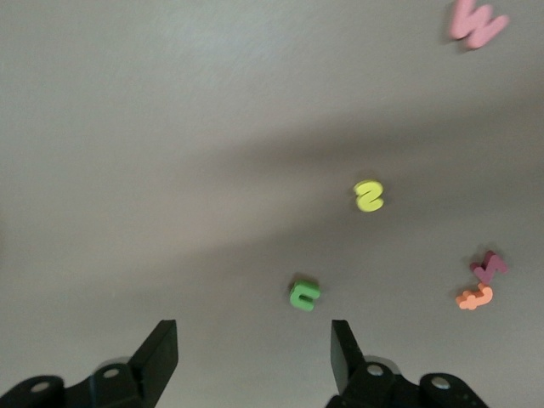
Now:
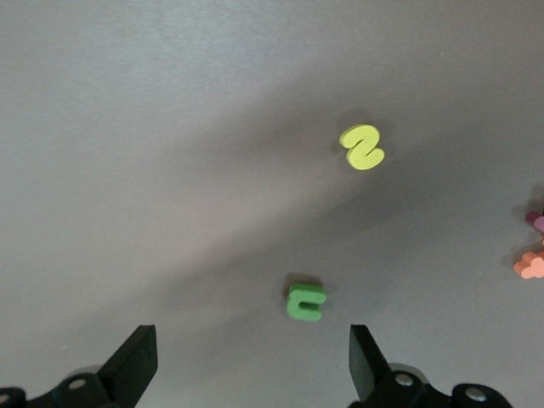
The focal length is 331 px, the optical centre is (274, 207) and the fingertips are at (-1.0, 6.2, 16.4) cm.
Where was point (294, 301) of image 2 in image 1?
[296, 293]
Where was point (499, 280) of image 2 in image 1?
[444, 307]
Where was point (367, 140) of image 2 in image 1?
[373, 192]
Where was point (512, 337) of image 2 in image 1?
[446, 349]
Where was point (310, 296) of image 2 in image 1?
[308, 291]
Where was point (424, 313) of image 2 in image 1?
[388, 321]
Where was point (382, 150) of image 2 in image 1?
[382, 200]
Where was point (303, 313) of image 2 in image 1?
[301, 303]
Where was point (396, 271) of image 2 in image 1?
[373, 286]
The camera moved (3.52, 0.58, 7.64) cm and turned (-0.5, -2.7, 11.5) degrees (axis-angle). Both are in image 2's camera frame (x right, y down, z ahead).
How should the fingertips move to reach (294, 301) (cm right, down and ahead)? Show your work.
In image 1: (296, 293)
Lens distortion: small
With the camera's turn undone = (296, 293) rotated by (0.5, 2.7, -11.5) degrees = (328, 283)
Disparity in x = 328 - 294 = 34 px
Pixels from centre = 328 - 274 = 54 px
Depth = (focal length * move right - pixels from centre * move ahead) / disparity = (331 * 3.52 - 54 * 7.64) / 34 = (1165.12 - 412.56) / 34 = 752.56 / 34 = 22.1 cm
Right of the camera = (x - centre x) * depth / focal length = (294 - 274) * 22.1 / 331 = 1.3 cm
Down from the camera = (y - centre y) * depth / focal length = (301 - 207) * 22.1 / 331 = 6.3 cm
Offset = (right, down, depth) - fingertips = (1.3, 6.3, 22.1) - (-1.0, 6.2, 16.4) = (2.3, 0.1, 5.7) cm
Would the fingertips close on that exact spot? no
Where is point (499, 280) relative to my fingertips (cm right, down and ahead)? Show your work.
In image 1: (444, 307)
Lens distortion: small
With the camera's turn undone = (444, 307) rotated by (0.5, 2.7, -11.5) degrees = (481, 268)
Disparity in x = 481 - 499 = -18 px
Pixels from centre = 481 - 274 = 207 px
Depth = (focal length * move right - pixels from centre * move ahead) / disparity = (331 * 3.52 - 207 * 7.64) / (-18) = (1165.12 - 1581.48) / (-18) = -416.36 / (-18) = 23.1 cm
Right of the camera: about 15.9 cm
Down from the camera: about 5.2 cm
Offset = (right, down, depth) - fingertips = (15.9, 5.2, 23.1) - (-1.0, 6.2, 16.4) = (16.9, -1.0, 6.7) cm
Would the fingertips close on that exact spot? no
